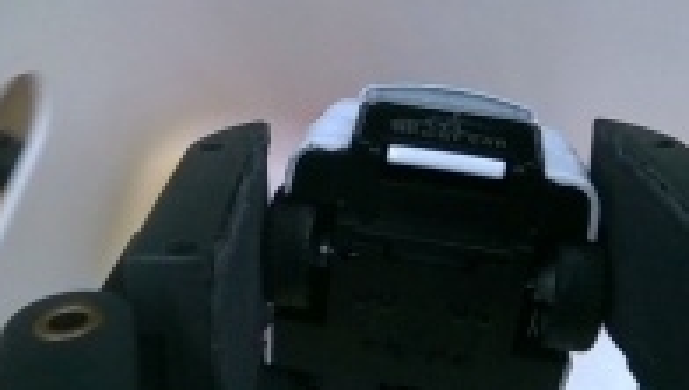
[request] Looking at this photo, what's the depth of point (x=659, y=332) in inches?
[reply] 3.2 inches
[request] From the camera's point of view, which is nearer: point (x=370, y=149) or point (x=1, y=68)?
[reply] point (x=370, y=149)
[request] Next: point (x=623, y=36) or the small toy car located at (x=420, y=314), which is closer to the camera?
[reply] the small toy car located at (x=420, y=314)
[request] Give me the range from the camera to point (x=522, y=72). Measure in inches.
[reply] 8.3 inches
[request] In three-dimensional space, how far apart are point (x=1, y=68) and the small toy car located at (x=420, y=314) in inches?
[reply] 4.1 inches
